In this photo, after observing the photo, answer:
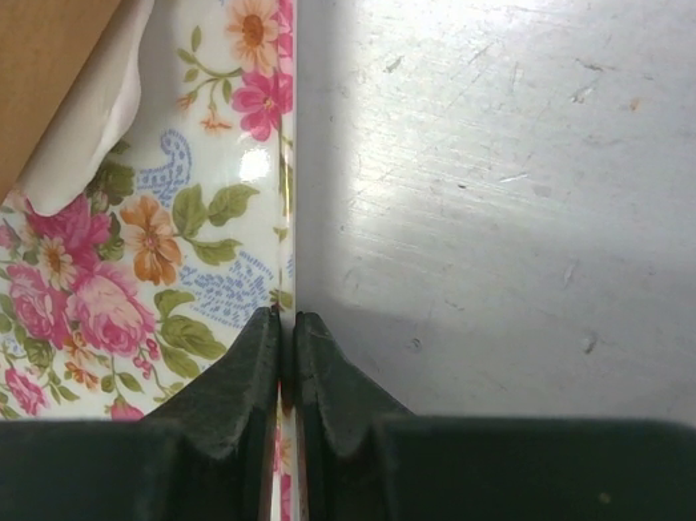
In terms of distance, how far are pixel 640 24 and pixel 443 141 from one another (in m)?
0.04

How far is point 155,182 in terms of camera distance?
0.15 metres

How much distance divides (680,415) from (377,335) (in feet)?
0.22

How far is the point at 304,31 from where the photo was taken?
0.12 meters

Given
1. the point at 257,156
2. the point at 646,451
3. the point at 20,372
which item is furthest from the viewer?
the point at 20,372

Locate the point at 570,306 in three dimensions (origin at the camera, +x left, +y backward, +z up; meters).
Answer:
(-0.046, -0.126, -0.010)

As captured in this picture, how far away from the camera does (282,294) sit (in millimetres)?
144

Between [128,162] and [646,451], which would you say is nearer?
[646,451]

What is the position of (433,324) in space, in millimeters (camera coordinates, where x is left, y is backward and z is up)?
(-20, -138, -15)

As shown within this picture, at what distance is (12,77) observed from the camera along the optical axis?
11.9 centimetres

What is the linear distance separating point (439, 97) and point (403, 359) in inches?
2.47

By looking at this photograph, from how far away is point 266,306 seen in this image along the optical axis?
0.495 ft

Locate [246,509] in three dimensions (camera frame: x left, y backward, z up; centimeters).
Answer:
(1.4, -7.8, -3.4)

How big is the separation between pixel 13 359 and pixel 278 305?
11.8cm

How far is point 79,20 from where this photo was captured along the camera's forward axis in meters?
0.12

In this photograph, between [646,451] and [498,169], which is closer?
[646,451]

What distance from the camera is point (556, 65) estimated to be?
0.11 metres

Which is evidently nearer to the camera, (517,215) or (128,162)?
(517,215)

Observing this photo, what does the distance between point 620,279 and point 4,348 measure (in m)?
0.20

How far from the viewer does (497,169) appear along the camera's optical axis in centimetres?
12.1

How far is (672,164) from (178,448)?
106 mm

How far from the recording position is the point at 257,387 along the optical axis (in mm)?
95

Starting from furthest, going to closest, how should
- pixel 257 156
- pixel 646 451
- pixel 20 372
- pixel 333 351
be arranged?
pixel 20 372 → pixel 257 156 → pixel 333 351 → pixel 646 451
